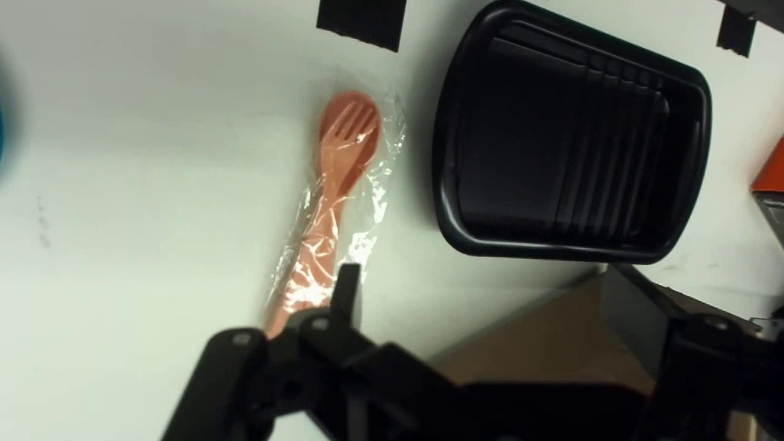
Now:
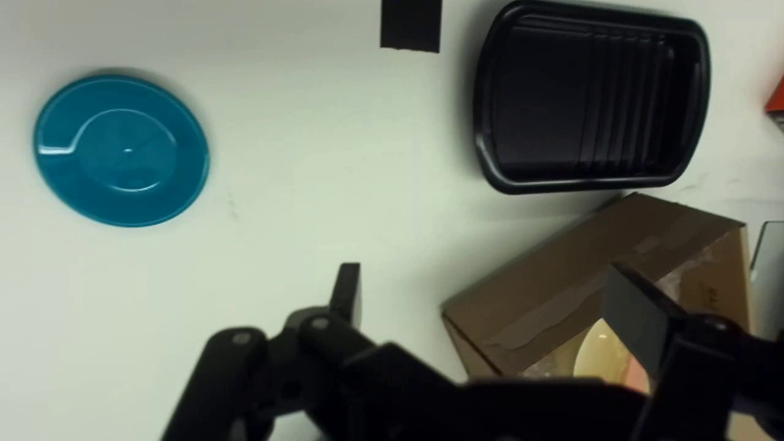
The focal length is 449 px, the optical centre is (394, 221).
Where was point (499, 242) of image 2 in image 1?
[448, 315]
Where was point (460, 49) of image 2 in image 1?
[423, 55]
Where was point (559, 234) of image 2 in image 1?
[523, 311]
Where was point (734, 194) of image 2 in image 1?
[713, 280]
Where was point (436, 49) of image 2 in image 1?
[394, 48]
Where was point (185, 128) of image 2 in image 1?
out of view
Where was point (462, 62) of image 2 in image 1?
[424, 72]
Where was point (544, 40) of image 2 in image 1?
[529, 65]
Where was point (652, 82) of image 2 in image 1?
[643, 139]
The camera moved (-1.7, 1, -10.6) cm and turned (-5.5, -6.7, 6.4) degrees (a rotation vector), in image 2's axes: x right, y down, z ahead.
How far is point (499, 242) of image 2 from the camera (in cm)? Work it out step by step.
In image 1: (448, 315)
Lens distortion: small
With the camera's turn undone = (448, 315) rotated by (5.5, 6.7, -6.4) degrees = (509, 263)
Disparity in y = 263 - 242 = 21 px
Pixels from centre = 263 - 221 = 42 px
Depth = (focal length * move down - pixels from centre * move ahead) / disparity = (449 * 1 - 42 * (-10.6)) / 21 = (449 - (-445.2)) / 21 = 894.2 / 21 = 42.6 cm
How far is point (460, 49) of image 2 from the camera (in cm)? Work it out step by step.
In image 1: (423, 55)
Lens distortion: small
With the camera's turn undone = (423, 55) rotated by (5.5, 6.7, -6.4) degrees = (456, -4)
Disparity in y = -4 - 49 = -53 px
Pixels from centre = -4 - 221 = -225 px
Depth = (focal length * move down - pixels from centre * move ahead) / disparity = (449 * 1 - (-225) * (-10.6)) / (-53) = (449 - 2385) / (-53) = -1936 / (-53) = 36.5 cm
